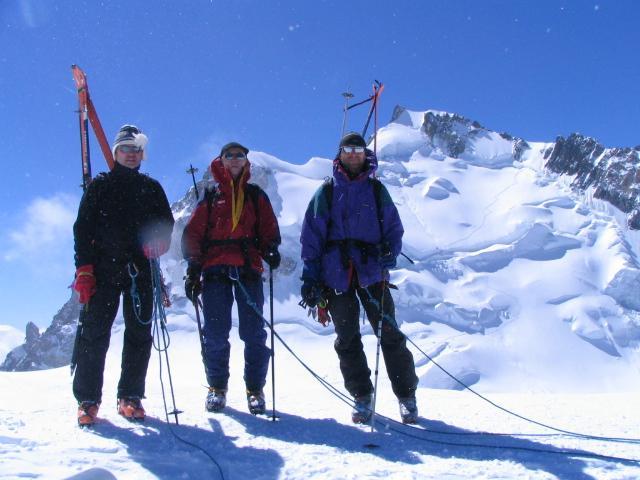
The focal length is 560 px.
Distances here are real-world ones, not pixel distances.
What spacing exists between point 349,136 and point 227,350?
2.08 m

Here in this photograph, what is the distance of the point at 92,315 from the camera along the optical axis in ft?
13.4

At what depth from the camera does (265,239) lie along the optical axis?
4805 millimetres

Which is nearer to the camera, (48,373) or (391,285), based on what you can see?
(391,285)

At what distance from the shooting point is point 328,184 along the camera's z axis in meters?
4.69

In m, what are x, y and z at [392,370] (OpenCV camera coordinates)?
(0.59, 1.06, 4.54)

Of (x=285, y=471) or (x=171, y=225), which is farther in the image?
(x=171, y=225)

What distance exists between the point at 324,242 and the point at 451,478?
2238 mm

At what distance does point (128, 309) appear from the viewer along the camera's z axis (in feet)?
14.1

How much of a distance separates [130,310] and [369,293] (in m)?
1.88

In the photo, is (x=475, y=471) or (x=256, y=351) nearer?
(x=475, y=471)

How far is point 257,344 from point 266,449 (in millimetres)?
1357

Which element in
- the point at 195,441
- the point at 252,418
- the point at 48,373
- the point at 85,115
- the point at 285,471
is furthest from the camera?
the point at 48,373

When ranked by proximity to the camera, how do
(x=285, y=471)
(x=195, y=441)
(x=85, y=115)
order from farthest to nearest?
(x=85, y=115) → (x=195, y=441) → (x=285, y=471)

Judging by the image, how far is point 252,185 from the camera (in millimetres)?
5004

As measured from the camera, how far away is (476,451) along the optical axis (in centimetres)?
347

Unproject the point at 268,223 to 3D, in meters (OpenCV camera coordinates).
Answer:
(-0.45, -0.14, 4.84)

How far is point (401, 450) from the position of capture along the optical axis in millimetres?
3439

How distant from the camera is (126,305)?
430 cm

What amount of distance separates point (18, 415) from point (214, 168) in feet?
7.87

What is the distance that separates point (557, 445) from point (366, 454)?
1309 millimetres

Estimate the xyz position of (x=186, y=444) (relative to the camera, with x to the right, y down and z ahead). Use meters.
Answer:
(-0.81, 1.25, 3.40)

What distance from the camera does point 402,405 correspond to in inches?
176
